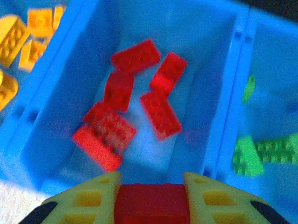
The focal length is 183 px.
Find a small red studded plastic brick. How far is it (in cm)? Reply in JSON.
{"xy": [151, 205], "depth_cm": 6.7}
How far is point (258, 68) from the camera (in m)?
0.24
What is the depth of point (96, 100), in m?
0.25
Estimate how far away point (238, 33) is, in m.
0.17
